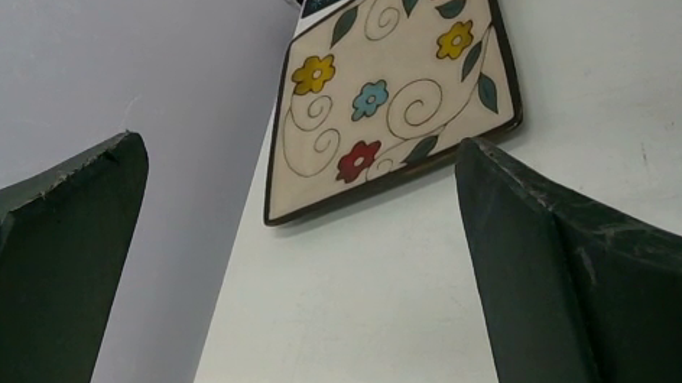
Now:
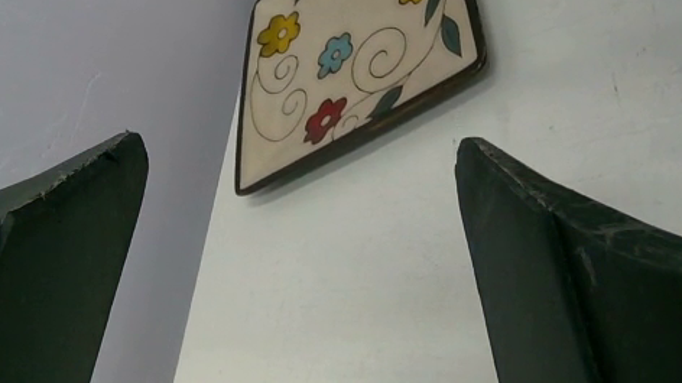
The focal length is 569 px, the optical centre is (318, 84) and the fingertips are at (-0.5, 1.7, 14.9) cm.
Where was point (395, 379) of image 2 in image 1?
out of view
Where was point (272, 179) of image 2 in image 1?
[301, 213]
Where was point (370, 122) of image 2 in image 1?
[405, 167]
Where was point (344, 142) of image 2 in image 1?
[377, 183]
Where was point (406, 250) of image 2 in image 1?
[434, 292]
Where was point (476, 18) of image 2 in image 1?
[513, 78]
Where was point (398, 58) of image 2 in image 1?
[433, 109]
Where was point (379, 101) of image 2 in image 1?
[414, 148]
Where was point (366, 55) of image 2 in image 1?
[401, 103]
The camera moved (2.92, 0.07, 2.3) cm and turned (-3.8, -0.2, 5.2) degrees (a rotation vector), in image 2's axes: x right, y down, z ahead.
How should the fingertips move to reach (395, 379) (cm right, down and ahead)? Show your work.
Same point in image 1: out of view, so can't triangulate
Depth by eye ≈ 27.0 cm
Right of the camera = (x - centre x) × depth / focal length = (395 - 318) × 27.0 / 569 = 3.7 cm
Down from the camera = (y - centre y) × depth / focal length = (379 - 84) × 27.0 / 569 = 14.0 cm
From the fingertips = (right, down, depth) - fingertips = (3.7, 14.0, 27.0) - (-0.5, 1.7, 14.9) = (4.2, 12.3, 12.1) cm
Between the fingers? no
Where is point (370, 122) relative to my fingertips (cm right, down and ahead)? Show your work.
Same point in image 1: (405, 167)
Lens distortion: small
Without the rotation = (405, 167) rotated by (3.8, 0.2, -5.2) degrees = (412, 121)
Shift in x = 412 - 370 = 42 px
Pixels from centre = 412 - 318 = 94 px
Depth = (focal length × move right - pixels from centre × move ahead) / shift = (569 × 2.92 - 94 × 2.3) / 42 = (1661.48 - 216.2) / 42 = 1445.28 / 42 = 34.4 cm
Right of the camera = (x - centre x) × depth / focal length = (370 - 318) × 34.4 / 569 = 3.1 cm
Down from the camera = (y - centre y) × depth / focal length = (122 - 84) × 34.4 / 569 = 2.3 cm
From the fingertips = (right, down, depth) - fingertips = (3.1, 2.3, 34.4) - (-0.5, 1.7, 14.9) = (3.6, 0.6, 19.5) cm
Between the fingers? no
